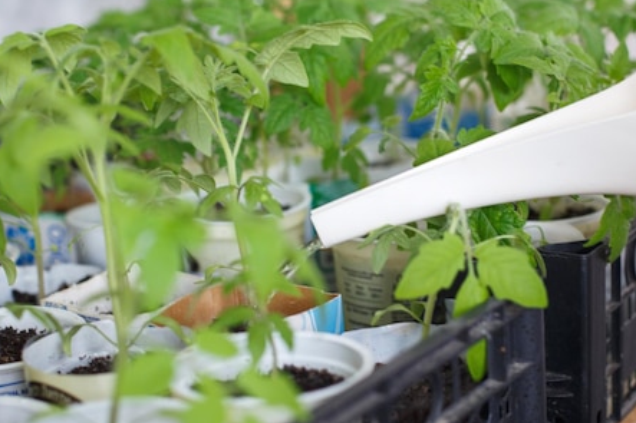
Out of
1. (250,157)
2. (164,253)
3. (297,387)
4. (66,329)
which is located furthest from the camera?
(250,157)

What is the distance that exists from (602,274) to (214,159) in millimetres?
497

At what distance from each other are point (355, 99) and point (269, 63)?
48 centimetres

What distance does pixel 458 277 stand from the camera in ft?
2.79

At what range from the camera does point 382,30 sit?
1016mm

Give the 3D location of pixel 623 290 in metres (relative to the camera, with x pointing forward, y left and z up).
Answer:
(0.90, -0.28, -0.07)

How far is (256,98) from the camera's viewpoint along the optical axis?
0.82 m

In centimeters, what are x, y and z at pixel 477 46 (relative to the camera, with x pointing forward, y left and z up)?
(94, -15, 16)

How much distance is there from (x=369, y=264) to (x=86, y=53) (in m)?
0.34

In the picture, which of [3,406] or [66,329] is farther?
[66,329]

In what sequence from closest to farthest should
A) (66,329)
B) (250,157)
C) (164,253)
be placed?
(164,253) < (66,329) < (250,157)

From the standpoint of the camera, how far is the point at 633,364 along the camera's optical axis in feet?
3.15

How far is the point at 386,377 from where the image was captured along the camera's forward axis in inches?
22.6

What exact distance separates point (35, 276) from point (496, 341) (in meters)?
0.59

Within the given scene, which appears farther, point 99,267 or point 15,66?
point 99,267

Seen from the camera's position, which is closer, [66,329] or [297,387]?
[297,387]

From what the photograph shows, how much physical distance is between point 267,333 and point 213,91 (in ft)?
0.83

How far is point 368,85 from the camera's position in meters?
1.23

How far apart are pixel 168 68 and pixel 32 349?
238 millimetres

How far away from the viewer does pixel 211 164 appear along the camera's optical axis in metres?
1.18

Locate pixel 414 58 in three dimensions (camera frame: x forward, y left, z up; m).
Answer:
(1.19, -0.11, 0.18)

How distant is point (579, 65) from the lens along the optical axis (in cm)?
92

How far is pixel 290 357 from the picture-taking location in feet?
2.34
